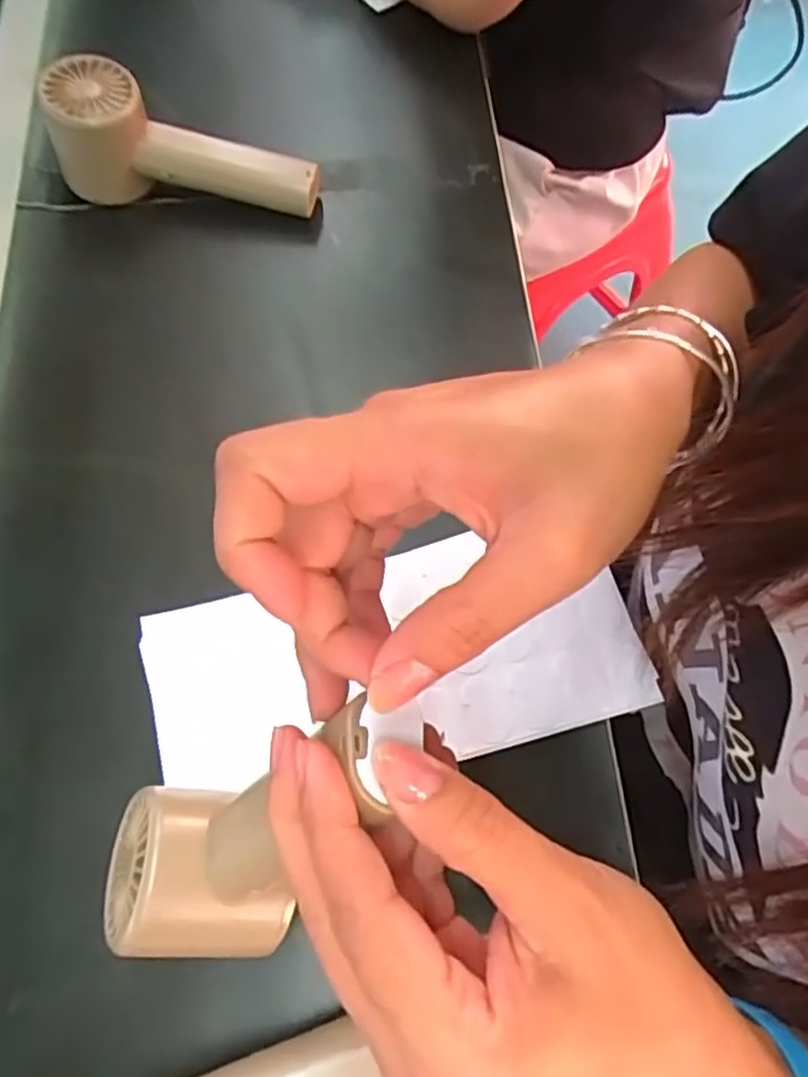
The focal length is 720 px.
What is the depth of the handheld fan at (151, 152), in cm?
43.7
